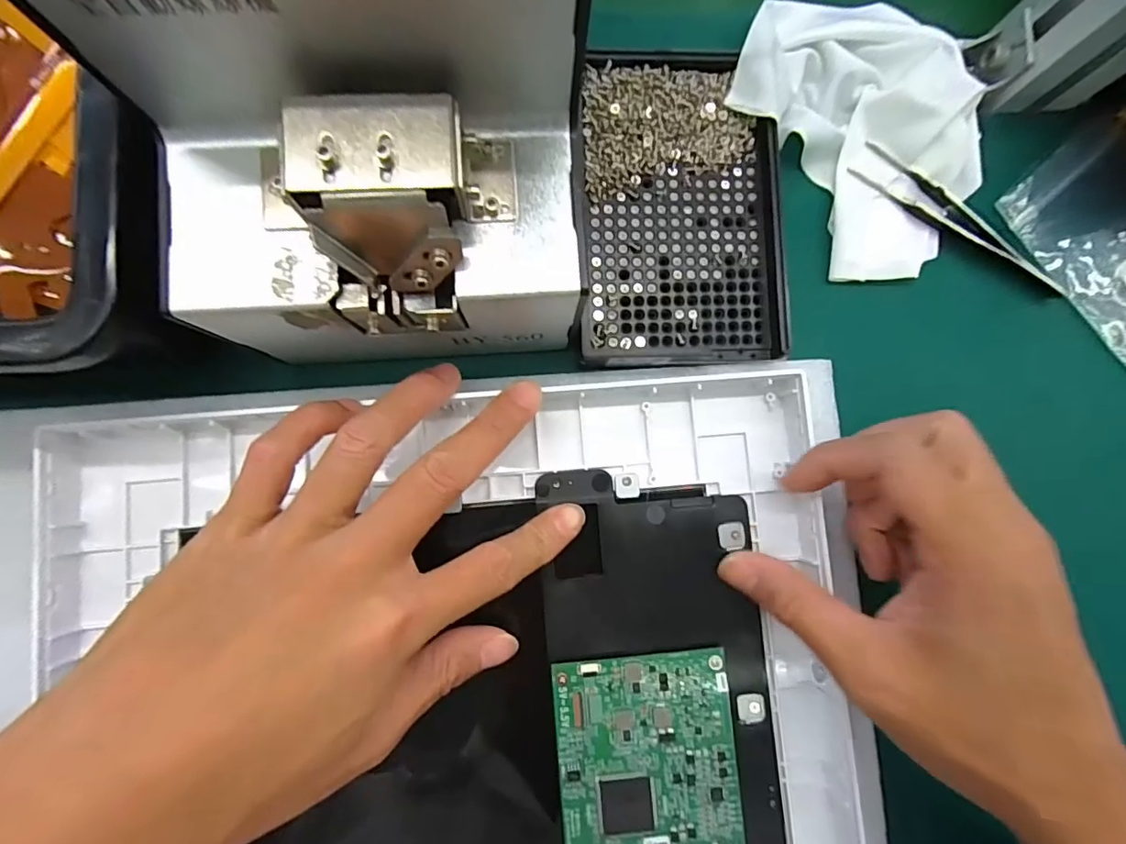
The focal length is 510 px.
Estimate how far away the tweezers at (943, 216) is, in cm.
24.2
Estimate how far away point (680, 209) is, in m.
0.221
